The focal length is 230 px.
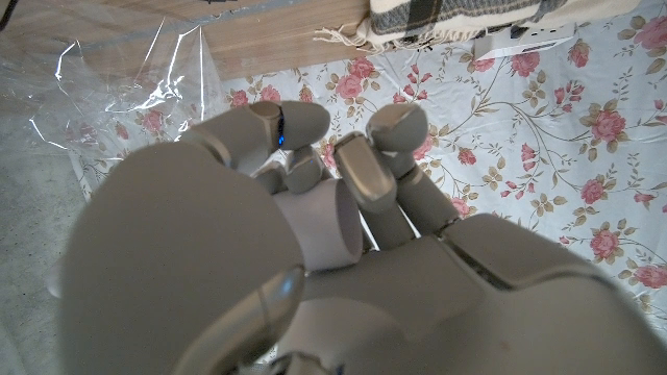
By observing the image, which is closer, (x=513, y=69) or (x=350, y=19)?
(x=350, y=19)

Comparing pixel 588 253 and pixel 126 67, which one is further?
pixel 588 253

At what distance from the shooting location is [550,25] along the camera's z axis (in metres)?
0.347

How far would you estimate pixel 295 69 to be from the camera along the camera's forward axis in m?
0.565

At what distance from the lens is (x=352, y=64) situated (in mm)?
541

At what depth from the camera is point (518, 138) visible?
512mm

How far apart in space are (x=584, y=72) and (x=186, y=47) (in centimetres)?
75.5

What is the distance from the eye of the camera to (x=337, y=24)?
369 millimetres

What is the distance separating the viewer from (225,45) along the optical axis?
0.400m

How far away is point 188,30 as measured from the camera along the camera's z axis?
336 millimetres

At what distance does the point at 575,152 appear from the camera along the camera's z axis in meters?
0.495

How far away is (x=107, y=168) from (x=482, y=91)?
1049 mm

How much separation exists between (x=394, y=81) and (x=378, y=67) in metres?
0.047

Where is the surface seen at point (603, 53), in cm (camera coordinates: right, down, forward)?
(53.9, -25.1, 45.4)

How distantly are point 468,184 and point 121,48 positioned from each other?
27.86 inches

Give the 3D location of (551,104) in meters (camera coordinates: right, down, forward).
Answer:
(0.473, -0.172, 0.490)

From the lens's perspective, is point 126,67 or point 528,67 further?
point 528,67
